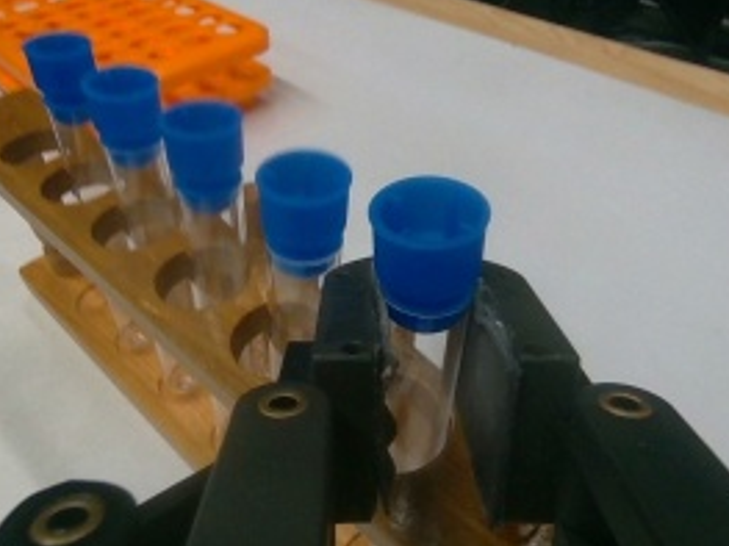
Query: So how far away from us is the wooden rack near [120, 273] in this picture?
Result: 146 millimetres
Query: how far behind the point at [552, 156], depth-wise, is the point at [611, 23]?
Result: 1593 millimetres
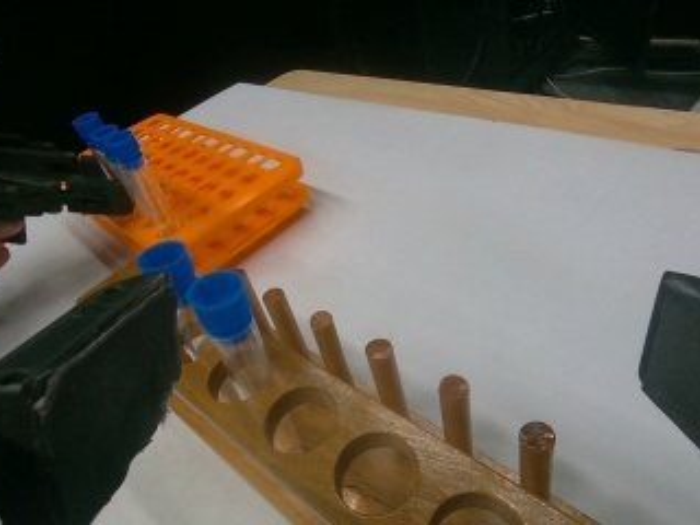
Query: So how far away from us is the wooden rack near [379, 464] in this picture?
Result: 176 millimetres
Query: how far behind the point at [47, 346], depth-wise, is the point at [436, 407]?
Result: 168 millimetres
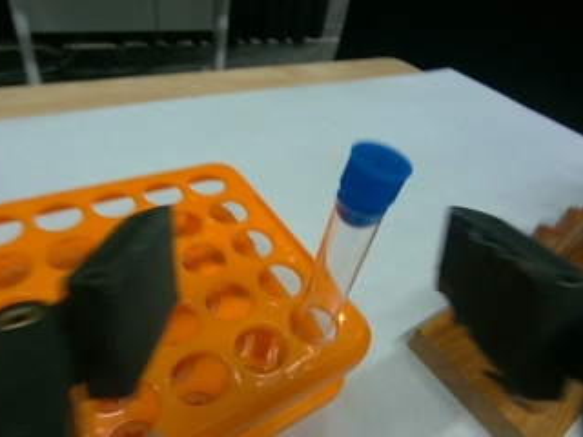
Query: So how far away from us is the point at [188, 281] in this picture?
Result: 149 millimetres
